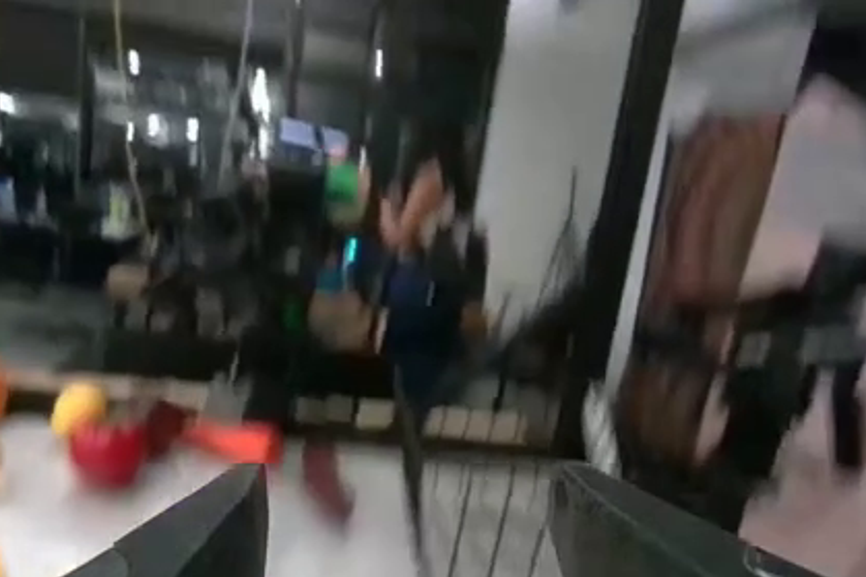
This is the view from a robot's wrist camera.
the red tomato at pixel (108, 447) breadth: 6 cm
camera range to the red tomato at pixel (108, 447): 58 cm
